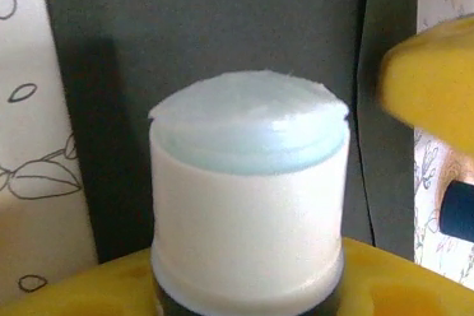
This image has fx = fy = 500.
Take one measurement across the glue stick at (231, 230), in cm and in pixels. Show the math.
Physical size: about 2.3 cm
Edges: (154, 230), (340, 230)
Apparent size = 340 - 154 = 186 px
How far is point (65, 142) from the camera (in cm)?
7.8
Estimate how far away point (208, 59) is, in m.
0.098
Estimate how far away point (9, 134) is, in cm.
7.1
